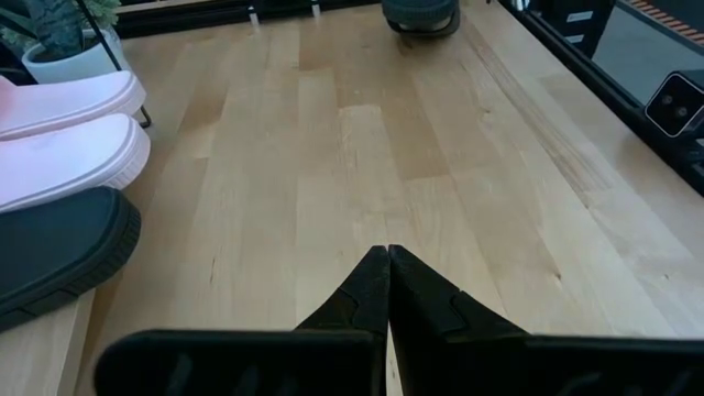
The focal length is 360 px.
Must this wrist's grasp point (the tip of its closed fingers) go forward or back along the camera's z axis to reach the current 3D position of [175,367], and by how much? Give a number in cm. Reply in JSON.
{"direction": "back", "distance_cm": 7.5}

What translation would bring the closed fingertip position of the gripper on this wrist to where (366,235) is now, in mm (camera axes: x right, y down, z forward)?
(-1, 8, 177)

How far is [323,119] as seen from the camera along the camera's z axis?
40.3cm

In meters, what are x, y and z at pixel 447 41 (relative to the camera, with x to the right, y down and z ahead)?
(0.131, -0.230, 0.505)

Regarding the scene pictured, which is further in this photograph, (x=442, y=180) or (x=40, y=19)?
(x=40, y=19)

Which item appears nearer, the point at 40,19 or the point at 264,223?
the point at 264,223

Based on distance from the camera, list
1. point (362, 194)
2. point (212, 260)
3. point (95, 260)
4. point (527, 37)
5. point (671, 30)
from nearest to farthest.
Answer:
point (95, 260)
point (212, 260)
point (362, 194)
point (527, 37)
point (671, 30)

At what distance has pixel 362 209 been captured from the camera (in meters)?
0.31

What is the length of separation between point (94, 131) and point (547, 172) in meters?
0.38

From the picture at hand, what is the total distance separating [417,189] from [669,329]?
0.19m

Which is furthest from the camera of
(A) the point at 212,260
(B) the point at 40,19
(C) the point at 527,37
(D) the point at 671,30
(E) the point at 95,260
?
(D) the point at 671,30

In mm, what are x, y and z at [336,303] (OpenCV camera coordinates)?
(-4, 19, 69)

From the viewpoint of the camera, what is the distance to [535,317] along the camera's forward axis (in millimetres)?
230

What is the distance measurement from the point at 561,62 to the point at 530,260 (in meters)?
0.31

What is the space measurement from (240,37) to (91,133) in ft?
1.20

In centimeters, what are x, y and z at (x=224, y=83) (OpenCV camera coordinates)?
(-17.6, -16.2, 47.9)

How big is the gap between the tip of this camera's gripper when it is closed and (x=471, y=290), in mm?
159

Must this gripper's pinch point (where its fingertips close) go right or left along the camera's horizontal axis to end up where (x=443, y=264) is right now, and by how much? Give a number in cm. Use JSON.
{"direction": "right", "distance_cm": 5.5}

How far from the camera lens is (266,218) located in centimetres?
30.9

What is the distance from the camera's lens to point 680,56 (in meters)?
2.05

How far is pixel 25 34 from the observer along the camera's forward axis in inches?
15.37

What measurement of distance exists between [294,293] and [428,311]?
20.5 cm

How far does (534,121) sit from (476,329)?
36.3cm

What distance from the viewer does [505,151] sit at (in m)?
0.34

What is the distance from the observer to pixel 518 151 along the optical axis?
0.34 metres

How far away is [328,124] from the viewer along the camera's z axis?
39.3 centimetres

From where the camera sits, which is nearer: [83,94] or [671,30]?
[83,94]
